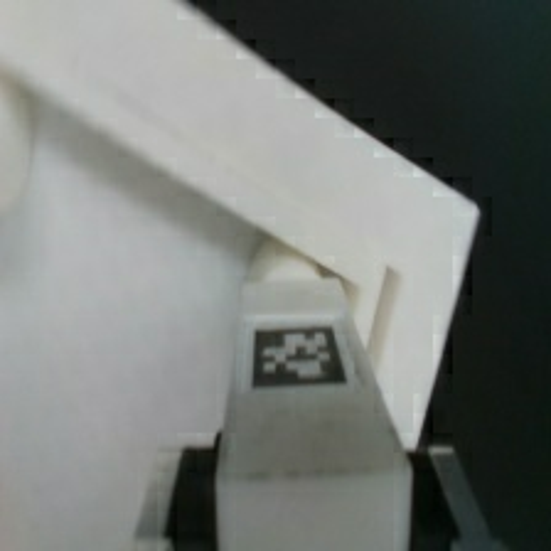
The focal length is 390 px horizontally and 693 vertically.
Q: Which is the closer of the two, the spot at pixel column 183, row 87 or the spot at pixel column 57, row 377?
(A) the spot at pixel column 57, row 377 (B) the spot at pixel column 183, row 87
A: (B) the spot at pixel column 183, row 87
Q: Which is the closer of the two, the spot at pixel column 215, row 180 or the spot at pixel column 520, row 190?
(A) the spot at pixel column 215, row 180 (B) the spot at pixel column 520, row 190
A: (A) the spot at pixel column 215, row 180
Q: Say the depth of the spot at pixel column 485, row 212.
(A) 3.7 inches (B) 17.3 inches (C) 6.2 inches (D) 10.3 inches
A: (C) 6.2 inches
